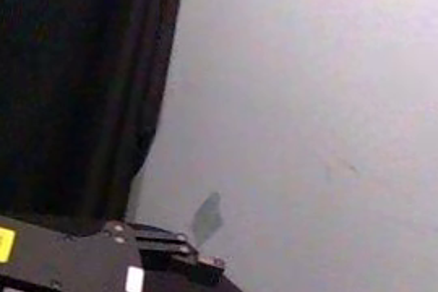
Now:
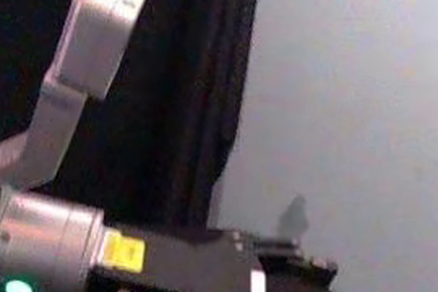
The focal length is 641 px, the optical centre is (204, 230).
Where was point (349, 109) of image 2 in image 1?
[265, 106]
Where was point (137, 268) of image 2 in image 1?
[2, 259]
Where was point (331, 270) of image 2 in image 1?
[219, 267]
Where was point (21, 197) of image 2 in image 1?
out of view
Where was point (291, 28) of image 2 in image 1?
[213, 22]
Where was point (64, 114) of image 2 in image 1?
out of view
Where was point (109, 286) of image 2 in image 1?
out of view
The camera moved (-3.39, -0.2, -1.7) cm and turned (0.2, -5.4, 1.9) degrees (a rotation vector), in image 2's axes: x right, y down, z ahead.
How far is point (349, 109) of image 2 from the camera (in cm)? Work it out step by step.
Match in image 1: (265, 106)
Lens distortion: small
Corrected for the turn = (265, 106) rotated by (-0.2, 5.4, -1.9) degrees = (322, 104)
Shift in x = 322 - 349 = -27 px
Pixels from centre = 322 - 204 = 118 px
Depth = (focal length * move right - pixels from centre * move ahead) / shift = (641 * (-3.39) - 118 * (-1.7)) / (-27) = (-2172.99 - (-200.6)) / (-27) = -1972.39 / (-27) = 73.1 cm
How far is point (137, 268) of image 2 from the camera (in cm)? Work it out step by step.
Match in image 1: (2, 259)
Lens distortion: small
Corrected for the turn = (2, 259) rotated by (-0.2, 5.4, -1.9) degrees = (68, 266)
Shift in x = 68 - 137 = -69 px
Pixels from centre = 68 - 204 = -136 px
Depth = (focal length * move right - pixels from centre * move ahead) / shift = (641 * (-3.39) - (-136) * (-1.7)) / (-69) = (-2172.99 - 231.2) / (-69) = -2404.19 / (-69) = 34.8 cm
